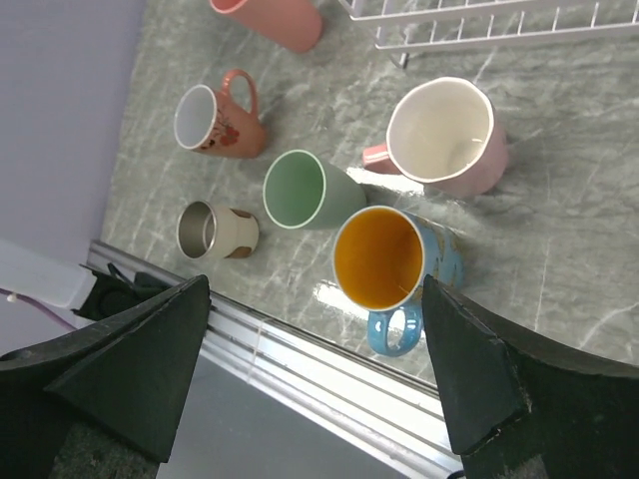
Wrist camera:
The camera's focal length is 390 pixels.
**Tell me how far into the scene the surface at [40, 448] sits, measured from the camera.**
6.6 centimeters.

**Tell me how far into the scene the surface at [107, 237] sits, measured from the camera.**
78.6 centimeters.

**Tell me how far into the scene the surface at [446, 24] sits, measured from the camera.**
41.9 centimeters.

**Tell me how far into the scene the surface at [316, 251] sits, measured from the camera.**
49.2 centimeters.

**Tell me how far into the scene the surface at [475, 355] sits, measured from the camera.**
9.4 centimeters.

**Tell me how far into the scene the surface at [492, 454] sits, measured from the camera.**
8.4 centimeters.

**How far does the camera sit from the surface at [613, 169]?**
32.6 centimeters.

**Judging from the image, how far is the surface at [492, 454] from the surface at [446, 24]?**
44.4 centimeters.

